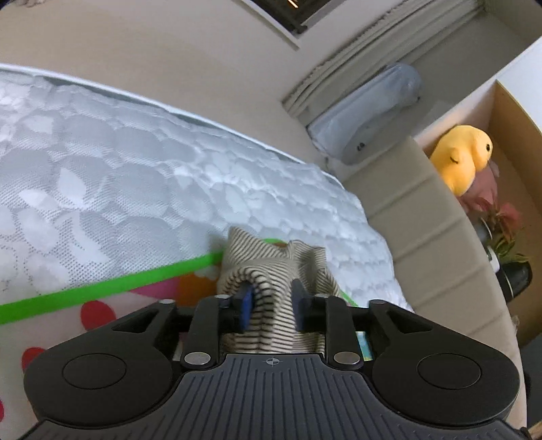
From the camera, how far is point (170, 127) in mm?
around 346 millimetres
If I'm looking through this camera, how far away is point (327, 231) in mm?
around 550 millimetres
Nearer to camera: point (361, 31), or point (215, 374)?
point (215, 374)
